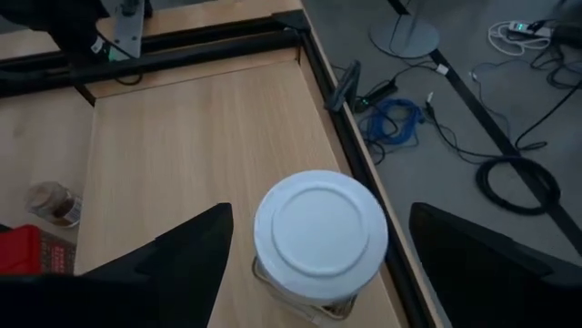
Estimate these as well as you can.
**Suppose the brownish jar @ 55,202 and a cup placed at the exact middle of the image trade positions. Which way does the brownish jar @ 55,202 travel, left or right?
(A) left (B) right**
(B) right

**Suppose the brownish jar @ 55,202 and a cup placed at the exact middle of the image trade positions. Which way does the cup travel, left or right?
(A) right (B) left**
(B) left

